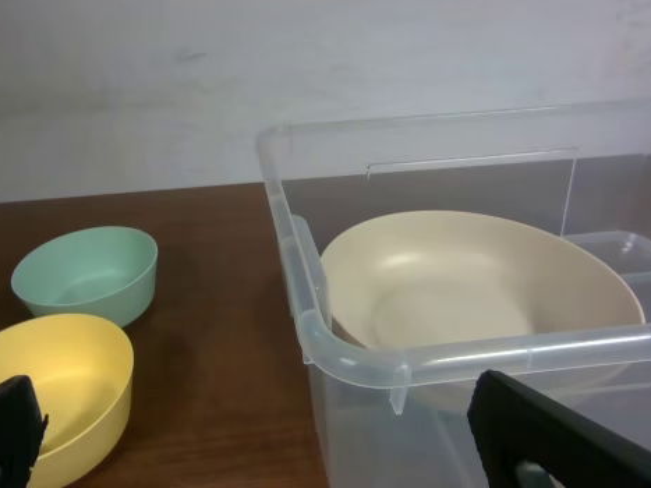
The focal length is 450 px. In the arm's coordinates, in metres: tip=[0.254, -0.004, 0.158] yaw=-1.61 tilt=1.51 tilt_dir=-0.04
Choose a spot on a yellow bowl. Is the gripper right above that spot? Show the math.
Yellow bowl: at (69, 349)
Spot straight below the gripper: below the picture
Offset right in the picture ≈ -0.141 m
Offset up in the picture ≈ 0.171 m
Picture right, in the arm's axes = (cos(yaw), sin(yaw)) = (cos(-1.61), sin(-1.61)) = (-0.039, -0.999)
Picture up, in the arm's axes = (-sin(yaw), cos(yaw)) = (0.999, -0.039)
Move = offset right × picture right + offset up × picture up = -0.141 × (-0.039, -0.999) + 0.171 × (0.999, -0.039) = (0.176, 0.134) m
New position = tip + move = (0.254, -0.004) + (0.176, 0.134) = (0.430, 0.130) m
Length of the move = √(0.176² + 0.134²) = 0.221 m
Lined up (within 0.02 m)? 0.221 ≥ 0.02, so no
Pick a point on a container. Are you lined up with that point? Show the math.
Container: at (586, 169)
Spot straight below the gripper: below the picture
Offset right in the picture ≈ 0.295 m
Offset up in the picture ≈ 0.321 m
Picture right, in the arm's axes = (cos(yaw), sin(yaw)) = (cos(-1.61), sin(-1.61)) = (-0.039, -0.999)
Picture up, in the arm's axes = (-sin(yaw), cos(yaw)) = (0.999, -0.039)
Move = offset right × picture right + offset up × picture up = 0.295 × (-0.039, -0.999) + 0.321 × (0.999, -0.039) = (0.309, -0.307) m
New position = tip + move = (0.254, -0.004) + (0.309, -0.307) = (0.563, -0.311) m
Length of the move = √(0.309² + (-0.307)²) = 0.436 m
Lined up (within 0.02 m)? 0.436 ≥ 0.02, so no
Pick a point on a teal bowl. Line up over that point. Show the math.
Teal bowl: at (87, 273)
Spot straight below the gripper: below the picture
Offset right in the picture ≈ -0.169 m
Offset up in the picture ≈ 0.287 m
Picture right, in the arm's axes = (cos(yaw), sin(yaw)) = (cos(-1.61), sin(-1.61)) = (-0.039, -0.999)
Picture up, in the arm's axes = (-sin(yaw), cos(yaw)) = (0.999, -0.039)
Move = offset right × picture right + offset up × picture up = -0.169 × (-0.039, -0.999) + 0.287 × (0.999, -0.039) = (0.293, 0.158) m
New position = tip + move = (0.254, -0.004) + (0.293, 0.158) = (0.547, 0.154) m
Length of the move = √(0.293² + 0.158²) = 0.333 m
Lined up before the move (within 0.02 m)? 0.333 ≥ 0.02, so no
